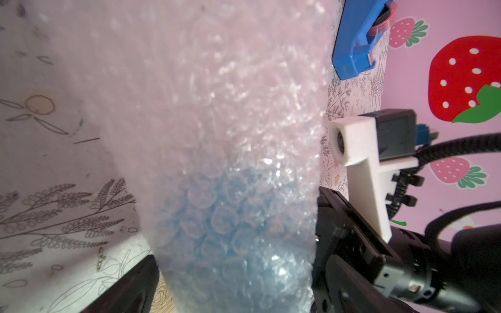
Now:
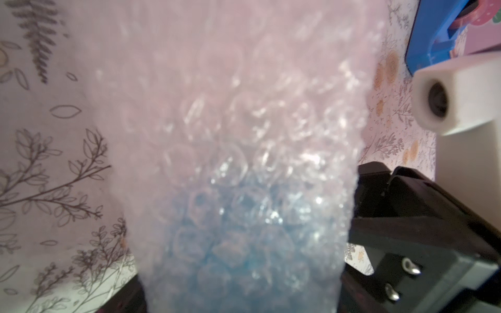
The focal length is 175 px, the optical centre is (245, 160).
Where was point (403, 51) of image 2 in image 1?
[330, 51]
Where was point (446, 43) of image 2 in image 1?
[365, 46]
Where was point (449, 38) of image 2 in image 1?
[368, 43]
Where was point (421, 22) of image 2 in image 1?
[345, 24]
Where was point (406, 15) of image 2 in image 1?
[332, 15]
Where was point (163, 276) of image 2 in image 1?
moved
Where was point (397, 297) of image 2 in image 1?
out of view
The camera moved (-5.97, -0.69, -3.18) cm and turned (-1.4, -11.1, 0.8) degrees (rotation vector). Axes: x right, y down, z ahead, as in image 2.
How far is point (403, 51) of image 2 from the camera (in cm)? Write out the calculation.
Same point in image 1: (330, 51)
Lens distortion: small, but non-square pixels can throw off triangulation
Depth by eye ≈ 24.1 cm
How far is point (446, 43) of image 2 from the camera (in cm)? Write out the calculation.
Same point in image 1: (365, 46)
Lens distortion: small, but non-square pixels can throw off triangulation
Depth by eye ≈ 22.4 cm
